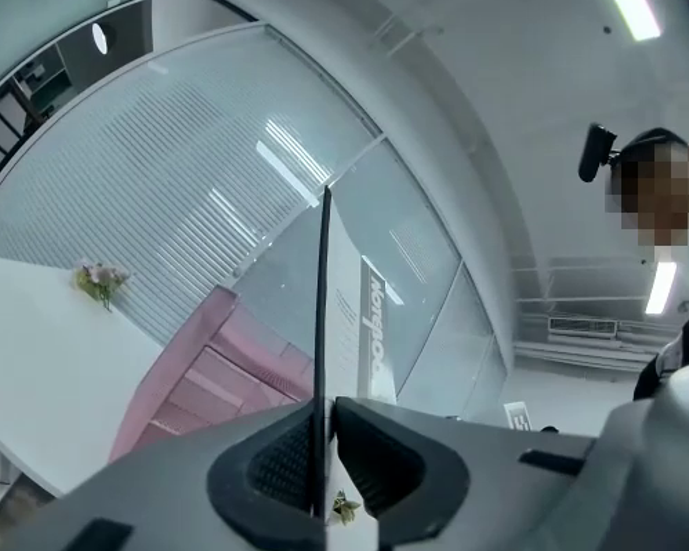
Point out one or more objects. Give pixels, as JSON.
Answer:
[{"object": "notebook", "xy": [326, 294]}]

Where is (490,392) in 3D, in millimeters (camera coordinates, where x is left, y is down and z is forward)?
(-1679, 1283, 1900)

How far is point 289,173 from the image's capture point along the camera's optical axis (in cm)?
84.2

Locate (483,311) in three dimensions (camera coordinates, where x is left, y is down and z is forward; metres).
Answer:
(-1.297, 0.314, 1.742)

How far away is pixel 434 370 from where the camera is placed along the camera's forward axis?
1278mm

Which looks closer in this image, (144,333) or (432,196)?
(144,333)

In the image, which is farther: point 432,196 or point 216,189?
point 432,196

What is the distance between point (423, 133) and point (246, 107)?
1281mm

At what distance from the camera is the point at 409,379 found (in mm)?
1133

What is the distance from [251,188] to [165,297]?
0.521 metres

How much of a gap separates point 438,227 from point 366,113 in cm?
86.2

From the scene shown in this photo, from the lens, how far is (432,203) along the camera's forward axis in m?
1.352

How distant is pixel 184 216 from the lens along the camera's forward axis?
0.604 m

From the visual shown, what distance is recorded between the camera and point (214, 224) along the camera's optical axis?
26.16 inches

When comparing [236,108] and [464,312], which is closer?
[236,108]

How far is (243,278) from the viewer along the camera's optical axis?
27.88 inches

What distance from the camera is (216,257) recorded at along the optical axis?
662 millimetres

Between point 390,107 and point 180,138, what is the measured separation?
1.303 meters
